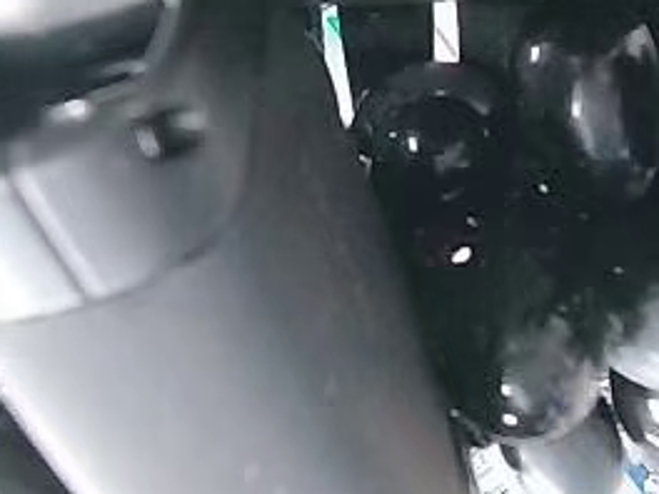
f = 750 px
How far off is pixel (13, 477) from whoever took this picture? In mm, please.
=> 106mm, roughly.
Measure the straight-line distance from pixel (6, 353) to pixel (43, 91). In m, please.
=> Just about 0.020m.
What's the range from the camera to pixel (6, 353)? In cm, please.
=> It's about 6.0cm away.
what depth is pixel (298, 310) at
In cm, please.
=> The depth is 6.4cm.
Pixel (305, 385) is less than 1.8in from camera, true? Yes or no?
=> no
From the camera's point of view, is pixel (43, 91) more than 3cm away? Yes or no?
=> yes
